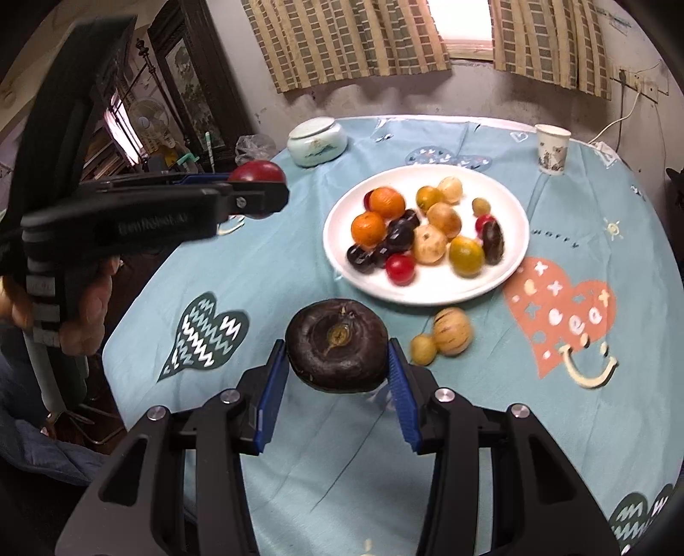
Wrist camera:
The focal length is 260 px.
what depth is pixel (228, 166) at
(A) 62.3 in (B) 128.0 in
A
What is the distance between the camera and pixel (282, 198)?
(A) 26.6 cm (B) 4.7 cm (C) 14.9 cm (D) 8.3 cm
C
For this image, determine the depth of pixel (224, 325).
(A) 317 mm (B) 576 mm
A
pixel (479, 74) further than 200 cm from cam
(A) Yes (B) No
B
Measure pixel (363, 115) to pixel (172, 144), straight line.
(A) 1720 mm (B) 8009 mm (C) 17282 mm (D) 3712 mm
A
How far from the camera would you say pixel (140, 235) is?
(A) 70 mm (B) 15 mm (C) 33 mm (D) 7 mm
A
